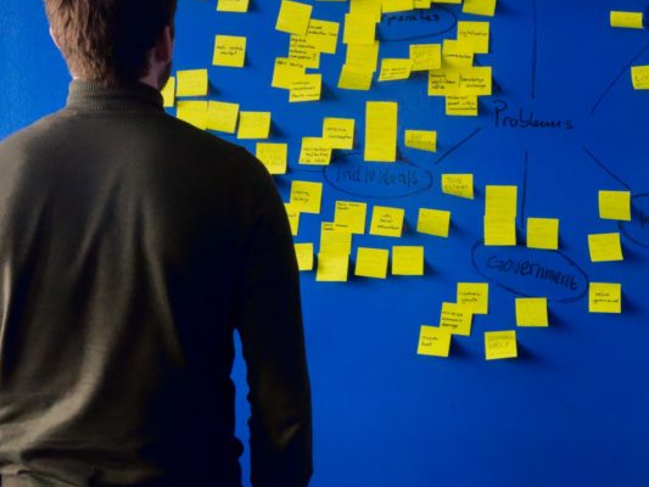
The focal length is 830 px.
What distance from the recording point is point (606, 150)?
2091 millimetres

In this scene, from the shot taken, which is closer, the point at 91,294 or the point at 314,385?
the point at 91,294

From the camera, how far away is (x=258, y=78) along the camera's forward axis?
230cm

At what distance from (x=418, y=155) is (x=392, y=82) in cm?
21

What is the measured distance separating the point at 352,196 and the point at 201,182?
118cm

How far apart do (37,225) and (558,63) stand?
4.80ft

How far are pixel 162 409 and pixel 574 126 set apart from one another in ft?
4.61

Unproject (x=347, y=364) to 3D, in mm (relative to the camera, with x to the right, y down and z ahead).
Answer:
(65, 335, 2300)

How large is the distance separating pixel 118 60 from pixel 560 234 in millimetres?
1364

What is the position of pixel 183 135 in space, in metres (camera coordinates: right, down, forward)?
(-0.19, -0.15, 1.13)

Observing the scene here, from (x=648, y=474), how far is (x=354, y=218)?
3.35ft

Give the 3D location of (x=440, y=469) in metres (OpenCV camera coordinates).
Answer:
(0.32, 0.62, 2.25)

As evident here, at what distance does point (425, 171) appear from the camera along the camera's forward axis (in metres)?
2.21

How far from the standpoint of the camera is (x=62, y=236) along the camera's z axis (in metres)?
1.11

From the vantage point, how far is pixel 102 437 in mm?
1120

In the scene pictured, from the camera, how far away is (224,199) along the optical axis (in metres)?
1.12

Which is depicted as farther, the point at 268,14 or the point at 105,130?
the point at 268,14

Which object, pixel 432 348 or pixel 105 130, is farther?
pixel 432 348

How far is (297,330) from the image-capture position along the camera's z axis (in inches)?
47.1

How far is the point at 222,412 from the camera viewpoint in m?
1.19

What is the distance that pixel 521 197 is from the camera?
2150 mm
